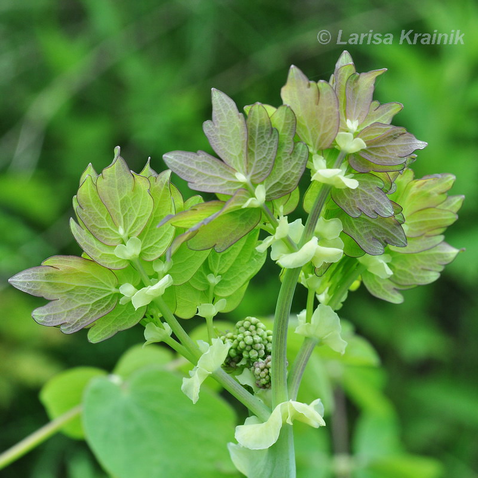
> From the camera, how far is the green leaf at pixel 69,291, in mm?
197 mm
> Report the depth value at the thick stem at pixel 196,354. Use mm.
198 mm
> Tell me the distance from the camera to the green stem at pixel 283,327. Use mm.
193 mm
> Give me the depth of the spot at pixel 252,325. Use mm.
207 mm
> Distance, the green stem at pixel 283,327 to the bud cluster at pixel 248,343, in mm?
14 mm
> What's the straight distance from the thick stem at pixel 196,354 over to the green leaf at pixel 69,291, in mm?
35 mm
